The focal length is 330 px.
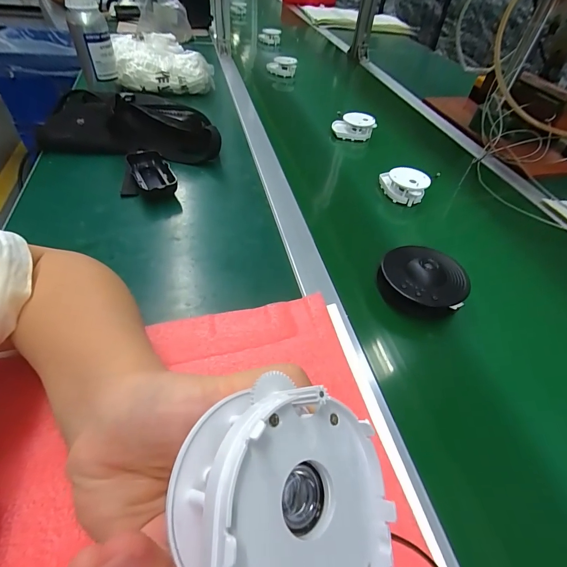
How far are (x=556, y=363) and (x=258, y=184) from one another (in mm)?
758

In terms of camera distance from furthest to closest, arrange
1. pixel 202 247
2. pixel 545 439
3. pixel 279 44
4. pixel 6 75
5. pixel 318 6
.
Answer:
pixel 318 6
pixel 6 75
pixel 279 44
pixel 545 439
pixel 202 247

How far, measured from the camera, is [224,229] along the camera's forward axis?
0.459 meters

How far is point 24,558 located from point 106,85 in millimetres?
869

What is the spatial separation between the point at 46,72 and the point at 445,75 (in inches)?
66.45

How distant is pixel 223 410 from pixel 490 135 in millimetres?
812

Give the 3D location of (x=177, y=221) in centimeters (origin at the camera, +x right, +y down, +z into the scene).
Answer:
(-15.0, -8.8, 47.3)

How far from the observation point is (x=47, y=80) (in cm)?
148.7

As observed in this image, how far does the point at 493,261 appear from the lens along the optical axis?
32.22 inches

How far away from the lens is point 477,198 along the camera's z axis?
2.503ft

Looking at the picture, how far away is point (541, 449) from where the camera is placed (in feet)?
2.438

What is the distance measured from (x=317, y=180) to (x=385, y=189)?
0.808 m

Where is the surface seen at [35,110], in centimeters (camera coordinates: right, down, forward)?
(-114.1, -79.5, 153.7)

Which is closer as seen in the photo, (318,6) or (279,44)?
(279,44)

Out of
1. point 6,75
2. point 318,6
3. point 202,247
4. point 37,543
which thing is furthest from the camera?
point 318,6

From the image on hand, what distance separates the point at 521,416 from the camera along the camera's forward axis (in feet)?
2.562

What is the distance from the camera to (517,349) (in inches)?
31.64

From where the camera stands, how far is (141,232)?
0.438 metres

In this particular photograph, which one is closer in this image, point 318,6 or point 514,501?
point 514,501

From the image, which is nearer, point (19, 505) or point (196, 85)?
point (19, 505)

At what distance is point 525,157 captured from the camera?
2.121 feet

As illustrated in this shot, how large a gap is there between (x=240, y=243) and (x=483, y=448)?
0.800 metres

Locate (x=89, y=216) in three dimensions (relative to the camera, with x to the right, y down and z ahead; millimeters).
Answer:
(-269, -93, 464)
